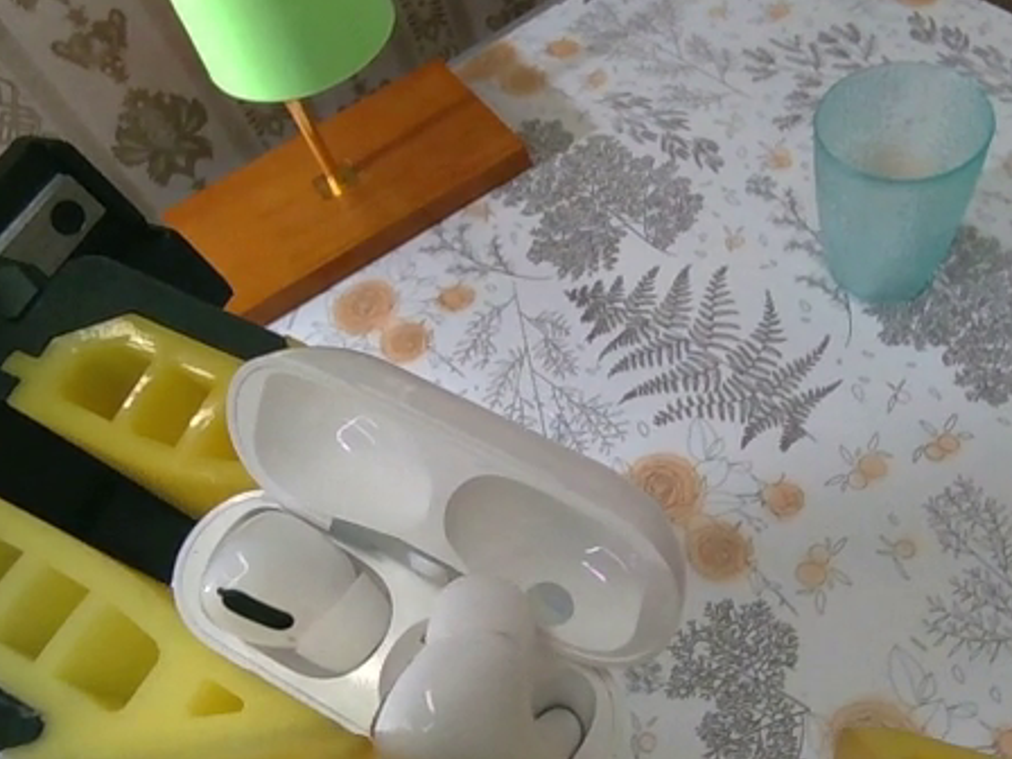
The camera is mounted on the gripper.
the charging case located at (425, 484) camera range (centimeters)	10.3
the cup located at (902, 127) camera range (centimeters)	41.8
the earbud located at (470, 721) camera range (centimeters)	8.9
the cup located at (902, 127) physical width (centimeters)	6.7
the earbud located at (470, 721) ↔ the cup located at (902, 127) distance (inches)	16.0
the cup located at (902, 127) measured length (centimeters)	11.0
